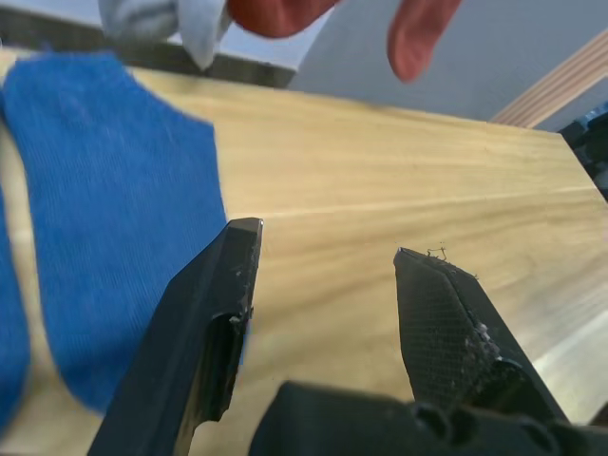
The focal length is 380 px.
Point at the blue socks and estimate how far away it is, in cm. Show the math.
Pixel: (105, 218)
Opposite edges: (35, 240), (222, 205)
Apparent span = sqrt((222 - 35)**2 + (240 - 205)**2) = 190 px
True span ~ 8.7 cm
Depth = focal length * true span / apparent span = 380 * 8.7 / 190 = 17.4 cm
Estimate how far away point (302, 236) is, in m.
0.246
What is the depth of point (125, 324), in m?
0.155
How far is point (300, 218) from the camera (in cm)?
25.2
